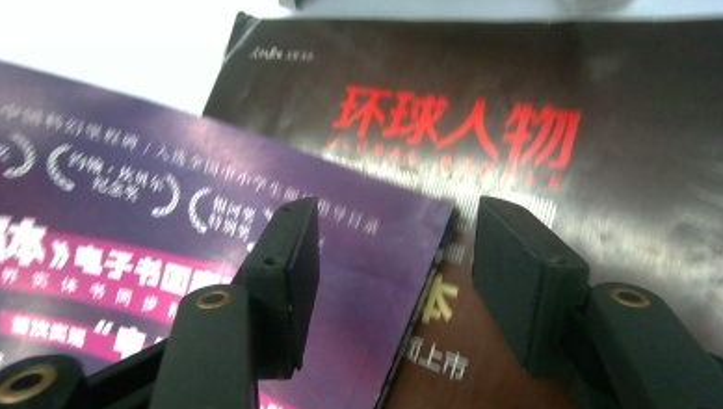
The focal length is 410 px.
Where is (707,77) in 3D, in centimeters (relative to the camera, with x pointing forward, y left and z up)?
(10.1, -8.7, 3.2)

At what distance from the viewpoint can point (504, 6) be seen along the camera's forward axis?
137 mm

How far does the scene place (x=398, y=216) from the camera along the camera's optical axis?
0.12 m

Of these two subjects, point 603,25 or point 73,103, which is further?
point 73,103

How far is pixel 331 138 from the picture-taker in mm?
144

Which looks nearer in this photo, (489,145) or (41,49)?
(489,145)

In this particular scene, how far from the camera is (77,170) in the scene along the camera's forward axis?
0.14 metres

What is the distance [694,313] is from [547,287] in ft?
0.15

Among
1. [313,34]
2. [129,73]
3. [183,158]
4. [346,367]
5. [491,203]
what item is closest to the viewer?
[491,203]

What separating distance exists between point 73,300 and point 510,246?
136 mm

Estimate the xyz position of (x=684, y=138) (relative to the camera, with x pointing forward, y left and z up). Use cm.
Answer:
(9.9, -8.0, 1.6)

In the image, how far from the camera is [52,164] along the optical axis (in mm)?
141

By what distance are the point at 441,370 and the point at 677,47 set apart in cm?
10.6

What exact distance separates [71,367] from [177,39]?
0.671 feet

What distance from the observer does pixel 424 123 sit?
0.13 m

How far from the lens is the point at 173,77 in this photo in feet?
0.67

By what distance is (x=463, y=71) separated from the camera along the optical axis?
0.427 ft

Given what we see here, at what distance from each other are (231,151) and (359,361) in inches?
3.03

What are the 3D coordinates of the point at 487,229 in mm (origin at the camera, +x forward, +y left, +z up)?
(87, -27, -5)

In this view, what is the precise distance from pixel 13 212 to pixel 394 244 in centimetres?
13.1

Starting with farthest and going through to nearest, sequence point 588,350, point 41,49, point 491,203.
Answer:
point 41,49
point 491,203
point 588,350

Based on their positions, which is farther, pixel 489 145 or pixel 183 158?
pixel 183 158

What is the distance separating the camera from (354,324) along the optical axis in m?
0.12
